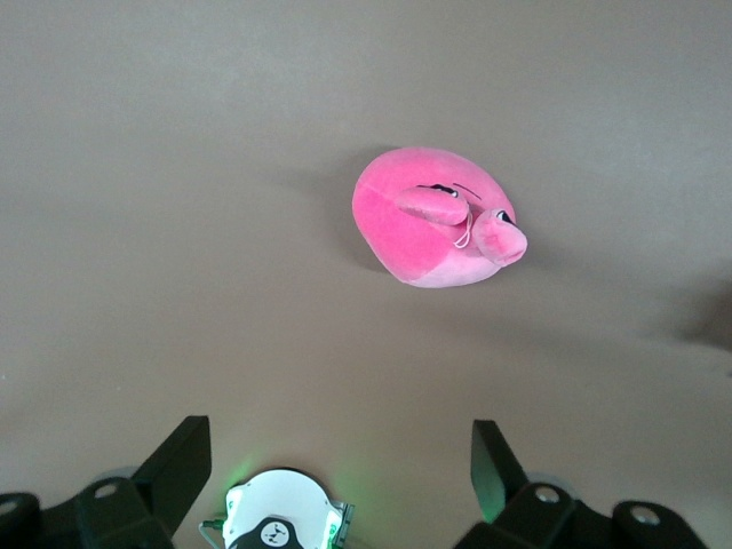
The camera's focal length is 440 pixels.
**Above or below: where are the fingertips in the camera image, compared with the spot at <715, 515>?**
above

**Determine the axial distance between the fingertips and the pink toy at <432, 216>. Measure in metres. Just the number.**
0.224

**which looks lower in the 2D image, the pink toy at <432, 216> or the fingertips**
the fingertips

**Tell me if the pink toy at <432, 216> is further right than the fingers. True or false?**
true

